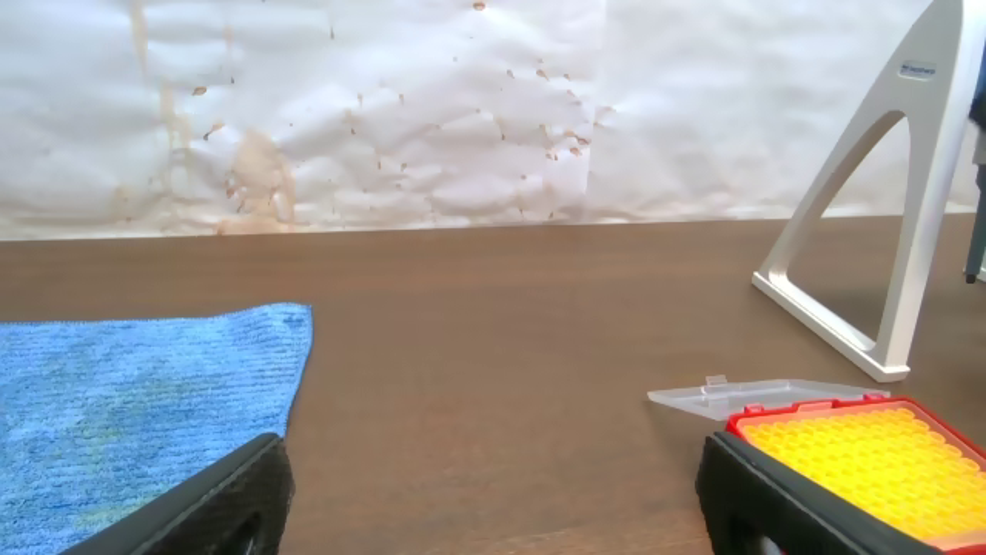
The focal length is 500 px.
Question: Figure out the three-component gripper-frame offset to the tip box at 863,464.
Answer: 0.187 m right / 0.122 m down / 0.125 m forward

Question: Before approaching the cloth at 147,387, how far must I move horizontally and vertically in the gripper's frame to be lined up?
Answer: 0.248 m left / 0.149 m down

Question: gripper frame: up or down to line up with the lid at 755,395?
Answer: down

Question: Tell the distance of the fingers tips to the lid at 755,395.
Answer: 0.351 m

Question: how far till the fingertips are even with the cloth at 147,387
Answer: 0.191 m

